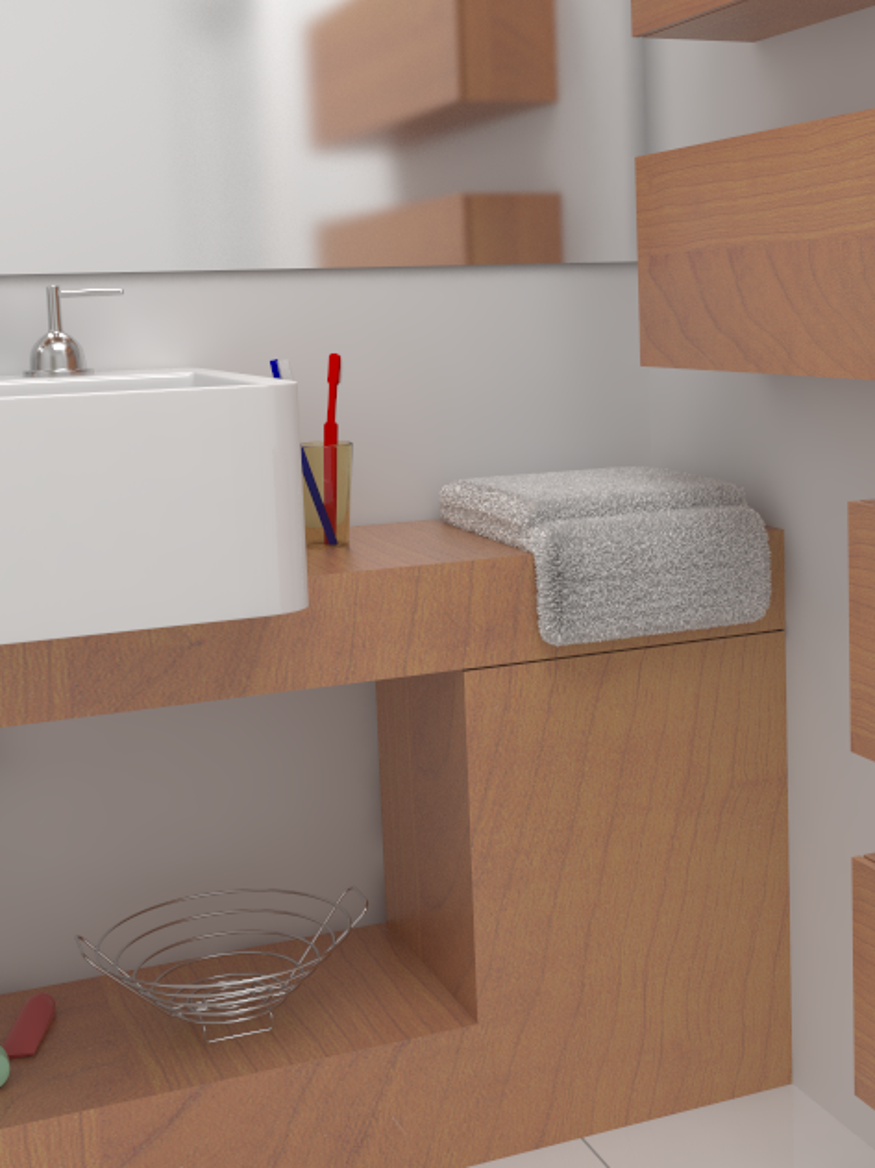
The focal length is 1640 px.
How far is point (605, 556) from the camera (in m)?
1.99
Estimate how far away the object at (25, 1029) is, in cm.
190.0
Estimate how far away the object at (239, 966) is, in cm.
191.4
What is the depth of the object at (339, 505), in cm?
196.7
